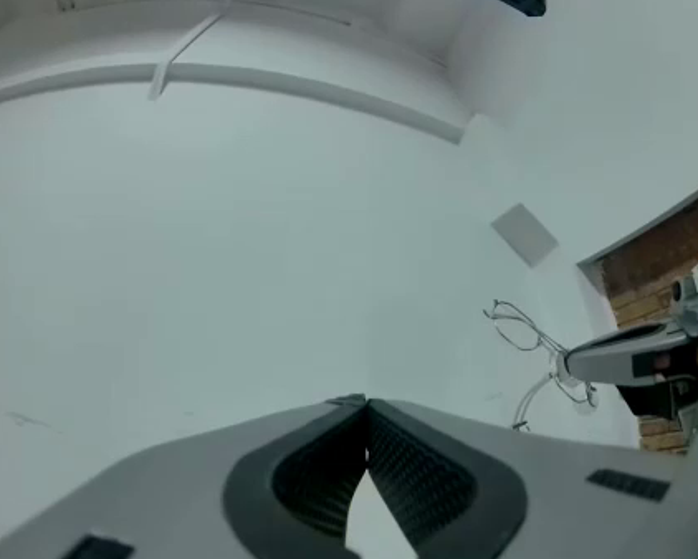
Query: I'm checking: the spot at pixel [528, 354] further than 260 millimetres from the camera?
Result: yes
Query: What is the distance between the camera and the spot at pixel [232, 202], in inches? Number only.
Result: 20.9
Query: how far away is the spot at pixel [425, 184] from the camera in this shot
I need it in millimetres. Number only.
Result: 771
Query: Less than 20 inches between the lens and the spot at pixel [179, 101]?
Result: no
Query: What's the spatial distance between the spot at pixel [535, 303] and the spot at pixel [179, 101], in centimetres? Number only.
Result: 133.0
